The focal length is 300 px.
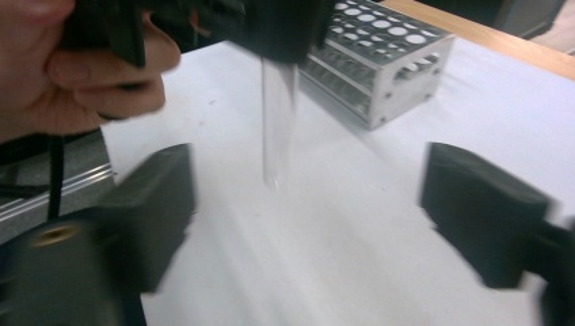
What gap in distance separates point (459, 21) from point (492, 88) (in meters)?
0.244

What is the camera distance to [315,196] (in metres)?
0.262

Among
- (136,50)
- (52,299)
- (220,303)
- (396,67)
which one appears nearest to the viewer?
(52,299)

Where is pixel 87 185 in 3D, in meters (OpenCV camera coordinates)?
(-0.783, 0.089, 1.147)

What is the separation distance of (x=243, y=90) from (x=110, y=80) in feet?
0.788

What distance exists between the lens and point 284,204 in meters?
0.258

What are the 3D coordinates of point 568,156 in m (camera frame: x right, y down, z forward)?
(0.258, -0.005, 0.268)

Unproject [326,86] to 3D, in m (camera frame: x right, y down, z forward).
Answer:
(0.047, -0.091, 0.352)

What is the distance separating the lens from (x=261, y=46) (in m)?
0.096

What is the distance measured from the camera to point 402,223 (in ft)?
0.779

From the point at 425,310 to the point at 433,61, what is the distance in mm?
235

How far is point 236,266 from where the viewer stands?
0.224 metres

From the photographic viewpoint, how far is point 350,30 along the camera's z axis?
1.015 feet

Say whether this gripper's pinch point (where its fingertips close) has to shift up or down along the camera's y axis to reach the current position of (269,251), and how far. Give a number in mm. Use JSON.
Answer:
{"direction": "down", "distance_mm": 63}

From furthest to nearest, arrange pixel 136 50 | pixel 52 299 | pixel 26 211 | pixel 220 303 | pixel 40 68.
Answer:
pixel 26 211 → pixel 220 303 → pixel 40 68 → pixel 136 50 → pixel 52 299

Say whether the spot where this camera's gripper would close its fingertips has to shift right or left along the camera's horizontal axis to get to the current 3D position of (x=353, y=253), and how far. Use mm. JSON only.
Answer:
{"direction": "right", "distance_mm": 41}

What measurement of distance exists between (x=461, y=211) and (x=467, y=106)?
0.298 m

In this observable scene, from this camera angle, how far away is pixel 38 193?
1.141m

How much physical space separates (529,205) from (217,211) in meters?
0.229

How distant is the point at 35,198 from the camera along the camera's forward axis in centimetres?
113.5

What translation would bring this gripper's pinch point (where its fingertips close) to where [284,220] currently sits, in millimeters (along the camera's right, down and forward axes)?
(-11, 42, 135)

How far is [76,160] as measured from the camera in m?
1.202

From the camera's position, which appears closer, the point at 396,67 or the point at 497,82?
the point at 396,67

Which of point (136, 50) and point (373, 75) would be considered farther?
point (373, 75)

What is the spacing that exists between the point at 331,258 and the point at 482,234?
157mm

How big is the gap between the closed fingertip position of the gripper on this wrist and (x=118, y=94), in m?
0.116

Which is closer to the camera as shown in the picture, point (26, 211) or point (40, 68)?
point (40, 68)
